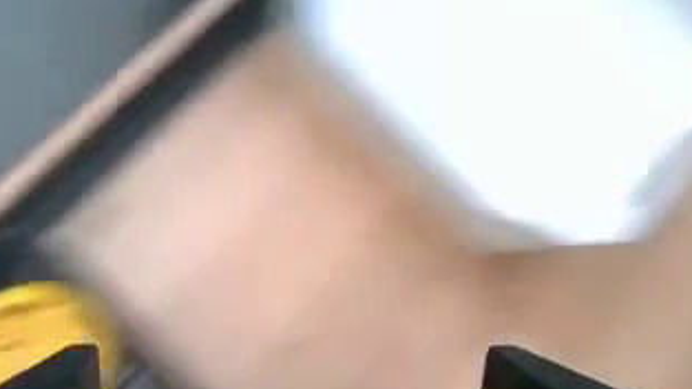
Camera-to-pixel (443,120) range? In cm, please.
41.4 cm

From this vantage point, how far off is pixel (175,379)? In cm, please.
33.1 cm

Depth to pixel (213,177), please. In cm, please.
36.4 cm

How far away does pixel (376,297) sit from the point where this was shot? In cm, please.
37.9 cm

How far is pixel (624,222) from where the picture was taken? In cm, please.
34.0 cm

